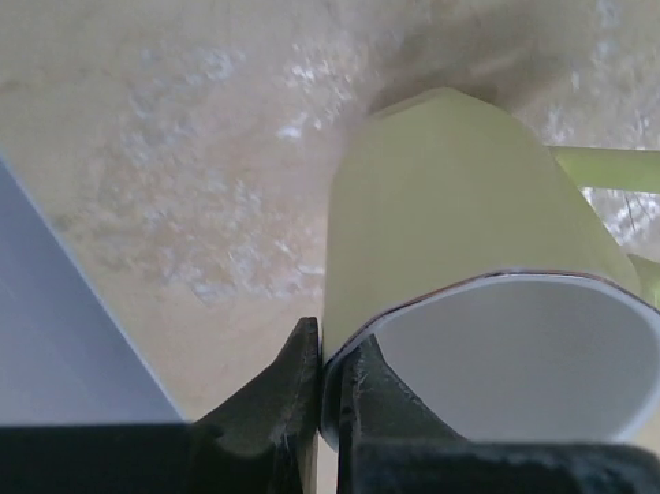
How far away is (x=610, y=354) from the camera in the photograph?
0.13m

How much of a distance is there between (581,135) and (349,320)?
138 mm

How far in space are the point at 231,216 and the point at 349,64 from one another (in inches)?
3.41

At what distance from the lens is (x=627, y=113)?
191 millimetres

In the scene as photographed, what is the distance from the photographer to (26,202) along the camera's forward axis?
259 mm

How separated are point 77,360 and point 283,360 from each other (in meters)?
0.23

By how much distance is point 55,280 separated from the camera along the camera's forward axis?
284mm

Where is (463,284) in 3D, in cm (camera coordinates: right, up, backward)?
(2.6, -0.7, -10.0)

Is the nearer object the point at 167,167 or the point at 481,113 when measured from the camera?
the point at 481,113

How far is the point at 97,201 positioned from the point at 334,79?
0.413 ft

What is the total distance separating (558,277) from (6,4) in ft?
0.74

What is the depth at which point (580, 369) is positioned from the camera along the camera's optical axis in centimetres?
14.0

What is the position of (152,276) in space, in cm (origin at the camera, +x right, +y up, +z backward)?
(-8.7, -1.4, -26.8)

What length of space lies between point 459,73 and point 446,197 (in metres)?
0.09

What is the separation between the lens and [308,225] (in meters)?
0.24

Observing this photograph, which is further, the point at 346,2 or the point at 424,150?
the point at 346,2

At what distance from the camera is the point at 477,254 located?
0.11m

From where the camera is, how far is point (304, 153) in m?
0.22

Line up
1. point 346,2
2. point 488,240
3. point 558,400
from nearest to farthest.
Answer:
point 488,240, point 558,400, point 346,2

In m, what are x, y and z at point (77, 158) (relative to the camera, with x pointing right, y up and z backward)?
(-0.112, 0.039, -0.242)

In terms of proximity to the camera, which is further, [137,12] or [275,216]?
[275,216]

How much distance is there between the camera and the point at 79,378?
0.30 meters

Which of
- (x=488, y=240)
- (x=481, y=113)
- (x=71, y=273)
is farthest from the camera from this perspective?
(x=71, y=273)
